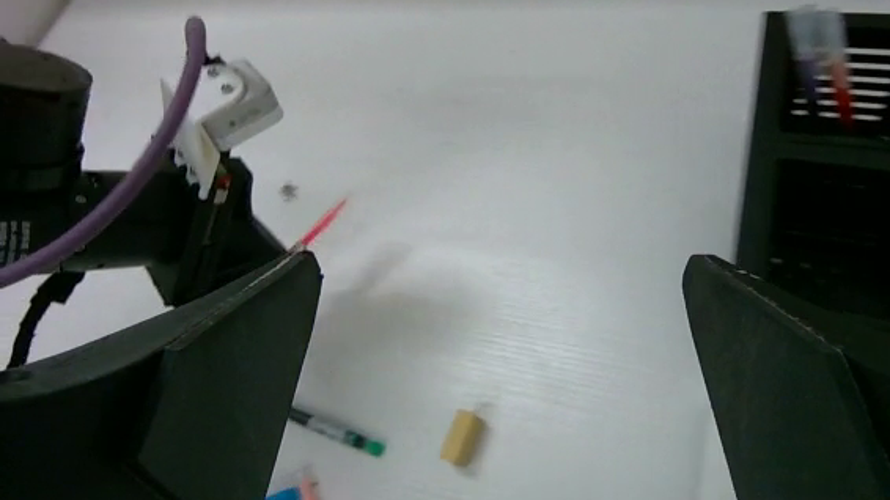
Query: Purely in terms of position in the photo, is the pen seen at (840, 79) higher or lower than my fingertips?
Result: higher
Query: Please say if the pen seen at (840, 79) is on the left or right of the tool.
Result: right
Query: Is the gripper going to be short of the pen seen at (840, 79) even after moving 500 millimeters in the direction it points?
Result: no
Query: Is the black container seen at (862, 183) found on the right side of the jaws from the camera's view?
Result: yes
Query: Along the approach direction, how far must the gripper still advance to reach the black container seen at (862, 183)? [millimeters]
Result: 121 millimeters
